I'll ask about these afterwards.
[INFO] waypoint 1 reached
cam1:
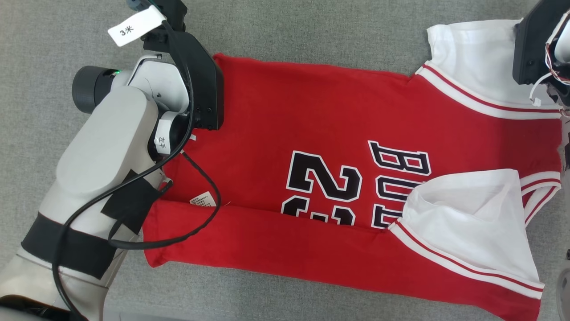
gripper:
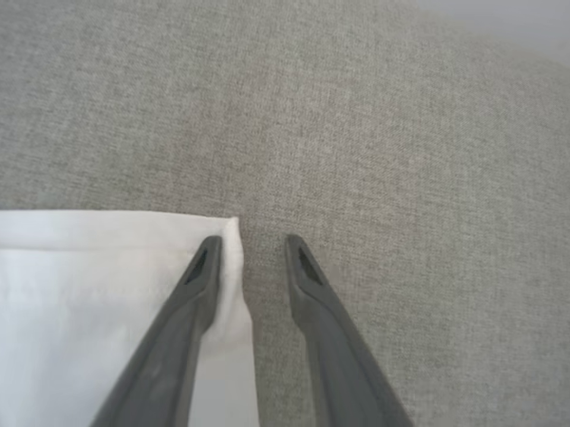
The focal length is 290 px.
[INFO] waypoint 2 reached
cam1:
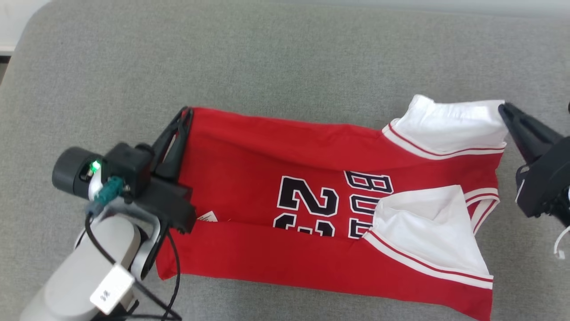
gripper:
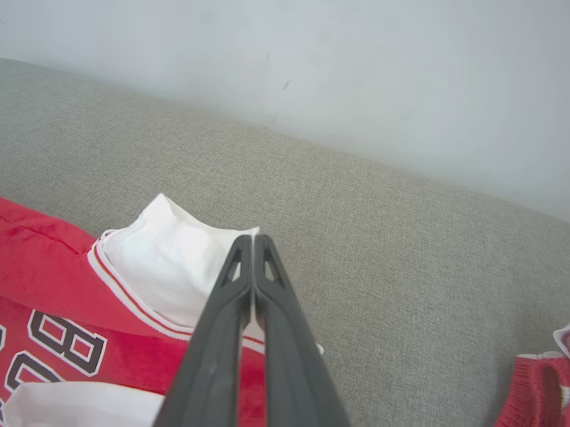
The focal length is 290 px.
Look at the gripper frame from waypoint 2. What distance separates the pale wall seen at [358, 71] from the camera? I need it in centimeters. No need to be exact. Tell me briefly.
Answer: Looks like 38cm.
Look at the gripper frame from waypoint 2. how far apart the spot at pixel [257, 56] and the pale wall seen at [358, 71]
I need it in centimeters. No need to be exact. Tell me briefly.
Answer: Roughly 14cm.
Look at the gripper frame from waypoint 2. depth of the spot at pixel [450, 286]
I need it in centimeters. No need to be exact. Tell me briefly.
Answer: Depth: 26cm.
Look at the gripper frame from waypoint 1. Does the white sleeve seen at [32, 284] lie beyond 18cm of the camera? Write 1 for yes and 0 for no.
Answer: 0
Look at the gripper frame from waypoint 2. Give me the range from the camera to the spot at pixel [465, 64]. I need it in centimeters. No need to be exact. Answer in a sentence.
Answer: It's 34cm away.
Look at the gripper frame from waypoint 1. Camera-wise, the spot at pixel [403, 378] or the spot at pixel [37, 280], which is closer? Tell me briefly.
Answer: The spot at pixel [37, 280], I think.
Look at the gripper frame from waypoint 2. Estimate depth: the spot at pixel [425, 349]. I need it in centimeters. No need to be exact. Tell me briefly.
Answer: Somewhere near 22cm.
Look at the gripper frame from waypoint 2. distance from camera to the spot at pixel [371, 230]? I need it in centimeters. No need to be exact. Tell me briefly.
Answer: Roughly 28cm from the viewpoint.
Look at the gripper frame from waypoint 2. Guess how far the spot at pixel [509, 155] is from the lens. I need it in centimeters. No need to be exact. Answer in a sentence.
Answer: I'd estimate 40cm.
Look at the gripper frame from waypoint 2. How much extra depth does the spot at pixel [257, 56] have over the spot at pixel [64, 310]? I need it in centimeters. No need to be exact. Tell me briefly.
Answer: 21cm, approximately.
